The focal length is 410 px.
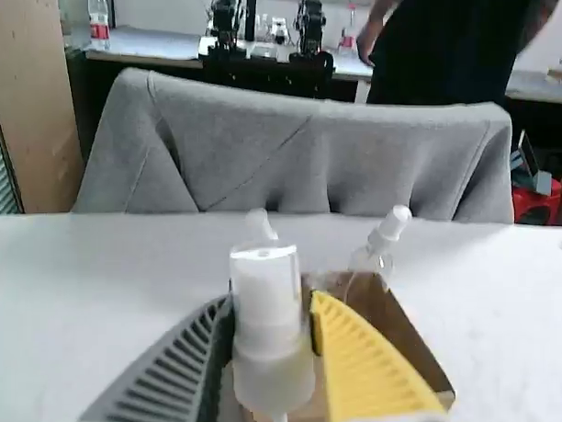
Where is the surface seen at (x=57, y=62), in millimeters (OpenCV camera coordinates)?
(-628, -415, 1177)

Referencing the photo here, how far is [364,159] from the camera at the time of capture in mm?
568

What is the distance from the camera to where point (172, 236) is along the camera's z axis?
54.5cm

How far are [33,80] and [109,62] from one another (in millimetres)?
644

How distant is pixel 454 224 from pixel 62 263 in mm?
540

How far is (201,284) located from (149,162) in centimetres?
17.7

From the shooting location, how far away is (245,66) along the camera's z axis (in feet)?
4.268

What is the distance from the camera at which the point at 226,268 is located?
1.626 ft

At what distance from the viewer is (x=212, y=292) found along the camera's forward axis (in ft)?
1.500

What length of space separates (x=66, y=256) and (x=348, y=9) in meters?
2.191

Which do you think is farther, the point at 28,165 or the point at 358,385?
the point at 28,165

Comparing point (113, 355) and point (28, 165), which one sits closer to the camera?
point (113, 355)

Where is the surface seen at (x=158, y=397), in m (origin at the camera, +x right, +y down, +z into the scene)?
(-0.024, 0.036, 0.081)

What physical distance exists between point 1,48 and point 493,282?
1.018 metres

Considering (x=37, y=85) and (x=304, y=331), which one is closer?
(x=304, y=331)

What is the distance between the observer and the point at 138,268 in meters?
0.483

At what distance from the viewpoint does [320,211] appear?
0.609 m

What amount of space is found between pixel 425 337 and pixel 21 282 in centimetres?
43.1

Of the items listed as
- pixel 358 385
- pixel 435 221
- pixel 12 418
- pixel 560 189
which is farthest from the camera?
pixel 560 189

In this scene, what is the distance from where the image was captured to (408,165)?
576 mm

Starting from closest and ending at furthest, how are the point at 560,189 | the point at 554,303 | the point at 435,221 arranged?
1. the point at 554,303
2. the point at 435,221
3. the point at 560,189

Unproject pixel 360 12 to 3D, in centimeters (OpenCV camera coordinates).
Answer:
(43.1, -107.5, 226.5)

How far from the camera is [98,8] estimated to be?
1730 mm
